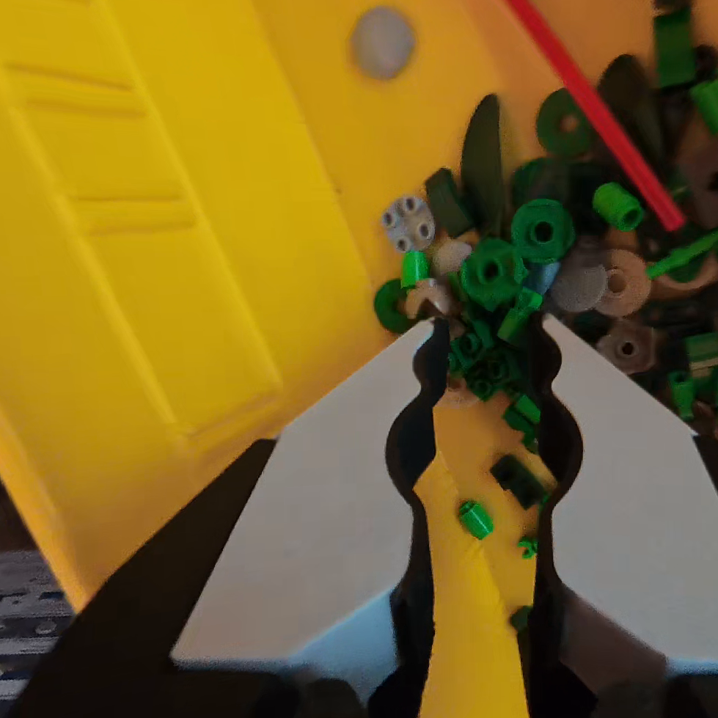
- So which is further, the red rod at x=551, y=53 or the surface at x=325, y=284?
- The surface at x=325, y=284.
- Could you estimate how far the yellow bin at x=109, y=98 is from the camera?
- 133 mm.
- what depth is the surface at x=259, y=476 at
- 93 mm.
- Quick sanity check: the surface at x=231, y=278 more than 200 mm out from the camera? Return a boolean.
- False
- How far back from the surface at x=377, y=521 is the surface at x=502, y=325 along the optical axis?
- 63 mm.
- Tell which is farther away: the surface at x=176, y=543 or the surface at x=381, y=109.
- The surface at x=381, y=109.
